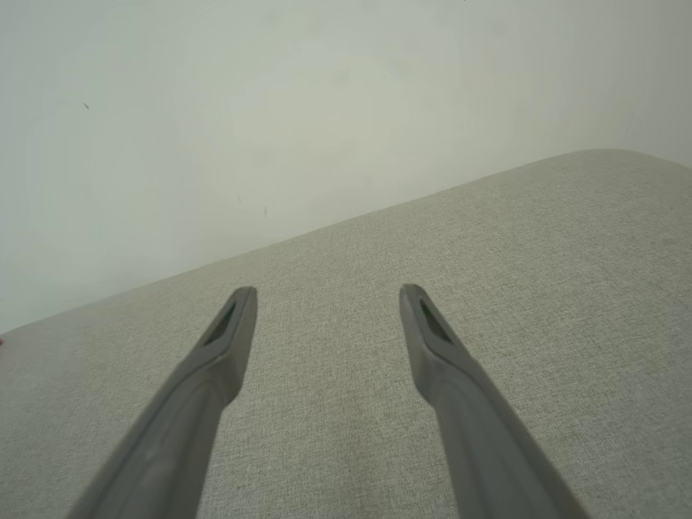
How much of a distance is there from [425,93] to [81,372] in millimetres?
583

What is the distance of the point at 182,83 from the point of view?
0.555 m

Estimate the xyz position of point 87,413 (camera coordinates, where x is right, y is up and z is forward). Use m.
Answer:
(-0.215, -0.128, 0.281)

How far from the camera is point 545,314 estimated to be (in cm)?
23.4

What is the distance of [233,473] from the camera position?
0.203 m

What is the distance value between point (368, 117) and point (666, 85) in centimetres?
48.7

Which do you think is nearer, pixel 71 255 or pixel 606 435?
pixel 606 435

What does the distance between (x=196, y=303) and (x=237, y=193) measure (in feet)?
0.954

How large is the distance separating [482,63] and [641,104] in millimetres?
281

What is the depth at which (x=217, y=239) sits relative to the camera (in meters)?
0.662

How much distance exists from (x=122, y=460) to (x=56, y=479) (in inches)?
10.59

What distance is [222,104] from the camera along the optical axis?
569 millimetres

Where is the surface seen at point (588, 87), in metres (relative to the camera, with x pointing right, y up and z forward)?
(0.384, 0.271, 0.580)

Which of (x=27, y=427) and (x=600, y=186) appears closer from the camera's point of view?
(x=27, y=427)

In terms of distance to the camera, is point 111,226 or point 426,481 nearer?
point 426,481

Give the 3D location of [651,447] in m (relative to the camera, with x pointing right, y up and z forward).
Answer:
(0.142, -0.087, 0.156)

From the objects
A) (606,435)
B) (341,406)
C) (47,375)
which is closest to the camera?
(606,435)

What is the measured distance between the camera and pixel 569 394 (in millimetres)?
186

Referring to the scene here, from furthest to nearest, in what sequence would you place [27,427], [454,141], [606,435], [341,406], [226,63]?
[454,141]
[226,63]
[27,427]
[341,406]
[606,435]

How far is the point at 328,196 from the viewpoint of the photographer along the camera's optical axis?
0.637 meters

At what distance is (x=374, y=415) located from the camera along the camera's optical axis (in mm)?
209

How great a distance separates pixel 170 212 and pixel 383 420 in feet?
1.883

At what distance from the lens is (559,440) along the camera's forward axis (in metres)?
0.170
